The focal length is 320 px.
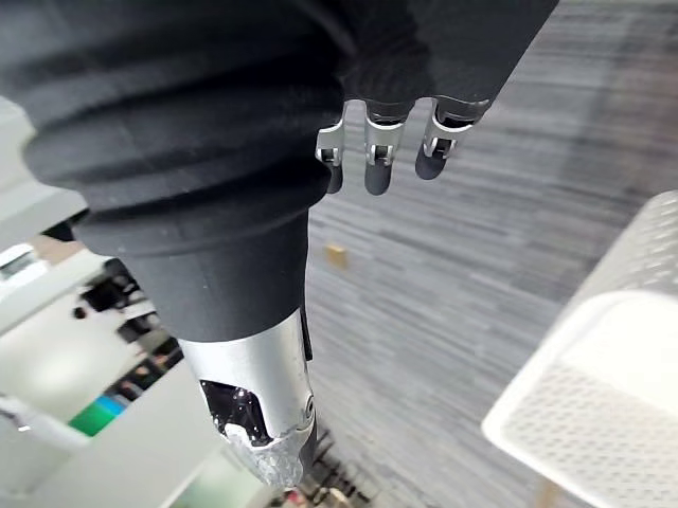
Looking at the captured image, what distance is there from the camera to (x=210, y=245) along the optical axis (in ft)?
0.198

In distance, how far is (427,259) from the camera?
0.983 m

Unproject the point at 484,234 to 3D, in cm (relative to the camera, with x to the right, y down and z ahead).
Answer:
(39.4, -8.7, 82.0)

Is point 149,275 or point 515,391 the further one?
point 515,391

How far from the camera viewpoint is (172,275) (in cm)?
6.6

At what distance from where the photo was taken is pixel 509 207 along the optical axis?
0.744 meters

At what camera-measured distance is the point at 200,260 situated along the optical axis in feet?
0.209

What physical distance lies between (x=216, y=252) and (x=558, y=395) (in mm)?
451

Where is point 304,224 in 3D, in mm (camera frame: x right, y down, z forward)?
(-6, -10, 74)

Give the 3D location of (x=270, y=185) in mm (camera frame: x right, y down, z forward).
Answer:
(-12, -16, 61)

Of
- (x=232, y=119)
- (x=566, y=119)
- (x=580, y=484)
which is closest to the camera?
(x=232, y=119)

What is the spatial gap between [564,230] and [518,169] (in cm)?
16.9

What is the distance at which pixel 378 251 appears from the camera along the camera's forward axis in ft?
3.605

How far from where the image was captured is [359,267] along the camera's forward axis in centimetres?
121.9

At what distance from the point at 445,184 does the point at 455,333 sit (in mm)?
550

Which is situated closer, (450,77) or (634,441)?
(450,77)

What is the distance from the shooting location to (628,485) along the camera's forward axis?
326 mm

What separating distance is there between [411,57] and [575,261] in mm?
838

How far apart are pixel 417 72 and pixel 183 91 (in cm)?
6.6

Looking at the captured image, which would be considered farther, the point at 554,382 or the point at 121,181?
the point at 554,382

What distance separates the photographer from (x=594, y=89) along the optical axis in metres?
0.529

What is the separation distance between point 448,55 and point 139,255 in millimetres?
84

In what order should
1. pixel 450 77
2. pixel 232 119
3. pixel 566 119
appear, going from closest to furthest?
pixel 232 119 < pixel 450 77 < pixel 566 119
